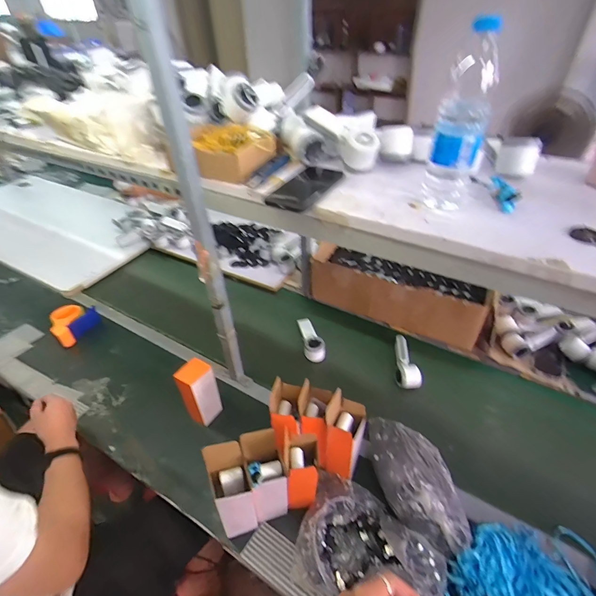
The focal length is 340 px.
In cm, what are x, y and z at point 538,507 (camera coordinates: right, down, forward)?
(69.8, 60.7, 99.8)

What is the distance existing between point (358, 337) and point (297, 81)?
2.656 ft

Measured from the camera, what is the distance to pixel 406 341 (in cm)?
110.3

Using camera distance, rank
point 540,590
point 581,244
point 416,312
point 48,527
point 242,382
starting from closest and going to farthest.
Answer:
point 581,244 → point 48,527 → point 540,590 → point 242,382 → point 416,312

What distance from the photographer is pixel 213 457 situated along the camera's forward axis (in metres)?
0.619

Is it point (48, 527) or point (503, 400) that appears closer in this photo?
point (48, 527)

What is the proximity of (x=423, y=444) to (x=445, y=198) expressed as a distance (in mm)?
586

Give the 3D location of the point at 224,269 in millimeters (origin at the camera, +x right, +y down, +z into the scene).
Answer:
(-311, -118, 1452)

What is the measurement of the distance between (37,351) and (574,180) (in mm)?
1485

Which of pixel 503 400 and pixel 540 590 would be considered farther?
pixel 503 400

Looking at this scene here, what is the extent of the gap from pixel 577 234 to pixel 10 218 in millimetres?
2429

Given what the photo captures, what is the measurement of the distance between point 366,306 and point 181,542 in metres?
0.866

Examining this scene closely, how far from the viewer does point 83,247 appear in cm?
165.4

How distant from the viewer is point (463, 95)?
45.7cm

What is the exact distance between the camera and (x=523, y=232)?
51.7 cm

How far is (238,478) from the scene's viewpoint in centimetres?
63.3

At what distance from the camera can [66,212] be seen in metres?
1.857

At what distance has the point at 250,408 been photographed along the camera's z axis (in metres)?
0.988

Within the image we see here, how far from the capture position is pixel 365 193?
0.584 meters

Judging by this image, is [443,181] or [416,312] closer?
[443,181]

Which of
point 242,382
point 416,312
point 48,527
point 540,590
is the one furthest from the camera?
point 416,312

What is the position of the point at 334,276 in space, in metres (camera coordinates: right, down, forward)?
(0.128, -0.077, 1.210)

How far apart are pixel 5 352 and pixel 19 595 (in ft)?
2.837
